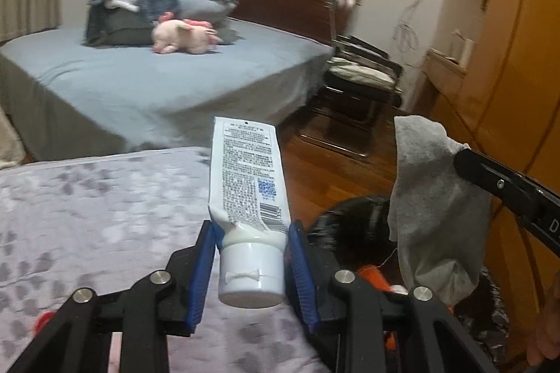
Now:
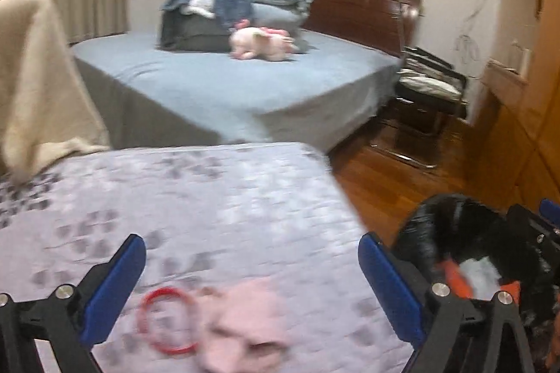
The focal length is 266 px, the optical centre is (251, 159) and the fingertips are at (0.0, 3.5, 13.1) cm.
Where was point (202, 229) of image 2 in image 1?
[88, 249]
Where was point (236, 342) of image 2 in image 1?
[110, 367]
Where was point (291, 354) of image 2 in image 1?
out of view
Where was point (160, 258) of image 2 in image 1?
[50, 280]
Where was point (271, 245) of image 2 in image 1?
[152, 265]
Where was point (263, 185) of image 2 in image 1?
[151, 198]
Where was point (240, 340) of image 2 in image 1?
[114, 366]
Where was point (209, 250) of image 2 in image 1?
[92, 271]
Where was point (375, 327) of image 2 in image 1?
[261, 355]
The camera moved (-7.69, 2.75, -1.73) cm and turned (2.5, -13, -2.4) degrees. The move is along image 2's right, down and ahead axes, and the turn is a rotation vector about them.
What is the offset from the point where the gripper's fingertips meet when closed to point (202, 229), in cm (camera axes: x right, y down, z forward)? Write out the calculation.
Same point in image 1: (88, 249)
Lens distortion: too large to triangulate
Depth ≈ 30.6 cm
Right of the camera ≈ -5.9 cm
Down from the camera ≈ 8.4 cm
From the fingertips = (right, down, depth) - fingertips = (-5.9, 8.4, 30.6) - (0.0, 3.5, 13.1) = (-5.9, 4.9, 17.5) cm
Would the fingertips close on that exact spot? no
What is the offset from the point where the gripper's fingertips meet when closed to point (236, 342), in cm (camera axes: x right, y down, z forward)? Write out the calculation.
Same point in image 1: (110, 367)
Lens distortion: too large to triangulate
Depth ≈ 17.8 cm
Right of the camera ≈ -1.2 cm
Down from the camera ≈ 14.9 cm
From the fingertips = (right, down, depth) - fingertips = (-1.2, 14.9, 17.8) - (0.0, 3.5, 13.1) = (-1.2, 11.4, 4.7) cm
Would the fingertips close on that exact spot? no
